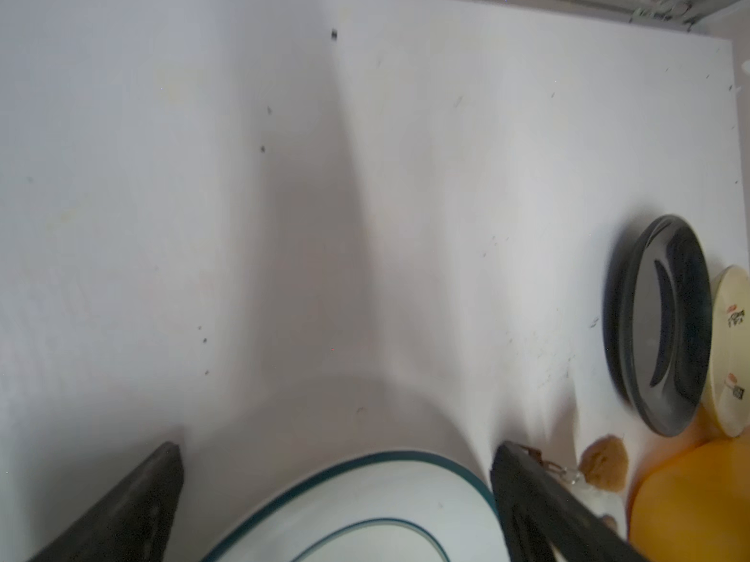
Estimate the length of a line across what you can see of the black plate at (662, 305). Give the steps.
Physical size ≈ 14.2 cm
Edges: (648, 424), (676, 216)
Size in pixels = √((676 − 648)² + (424 − 216)²) = 210 px
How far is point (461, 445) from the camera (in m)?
0.154
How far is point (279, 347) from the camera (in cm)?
11.2
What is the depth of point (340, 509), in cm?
11.7
